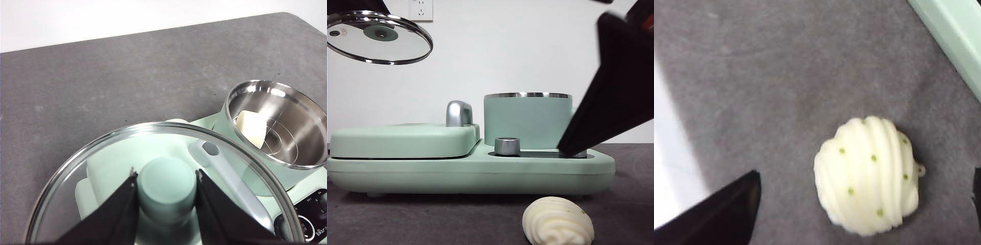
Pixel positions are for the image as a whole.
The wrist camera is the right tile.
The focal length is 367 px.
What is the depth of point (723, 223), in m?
0.096
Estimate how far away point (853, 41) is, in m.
0.229
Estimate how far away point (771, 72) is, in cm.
22.3
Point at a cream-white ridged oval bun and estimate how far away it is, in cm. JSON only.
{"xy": [867, 175], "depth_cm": 16.3}
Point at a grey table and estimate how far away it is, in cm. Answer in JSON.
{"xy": [763, 46], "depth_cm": 22.9}
